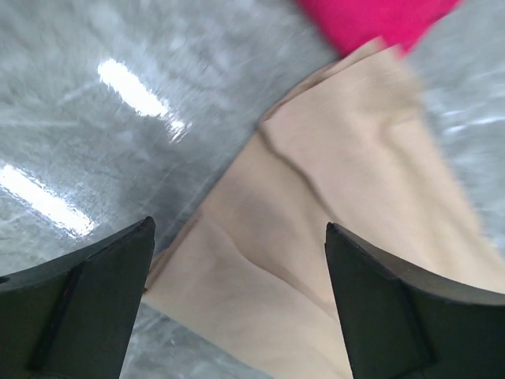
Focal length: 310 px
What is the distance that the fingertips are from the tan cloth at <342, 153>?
12.7 centimetres
